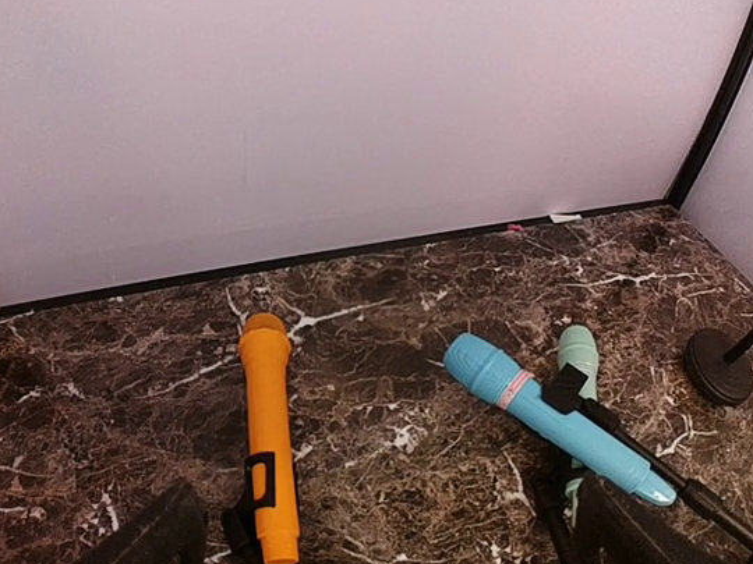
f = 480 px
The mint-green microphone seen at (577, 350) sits 462 millimetres from the camera.
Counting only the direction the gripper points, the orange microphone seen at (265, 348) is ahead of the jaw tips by 280 millimetres.
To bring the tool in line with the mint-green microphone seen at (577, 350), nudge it right.
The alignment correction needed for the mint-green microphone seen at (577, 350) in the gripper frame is 202 millimetres to the right and 185 millimetres down.
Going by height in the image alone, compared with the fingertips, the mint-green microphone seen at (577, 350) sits higher.
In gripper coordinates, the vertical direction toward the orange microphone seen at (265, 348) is down.
